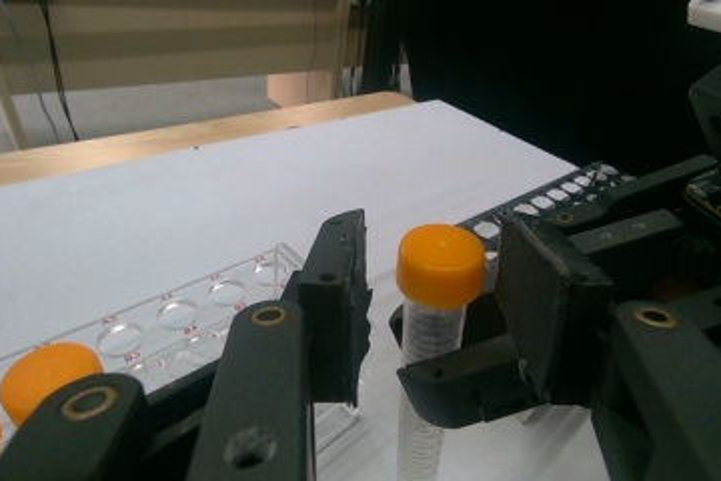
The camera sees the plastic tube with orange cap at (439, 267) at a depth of 9.7 centimetres.
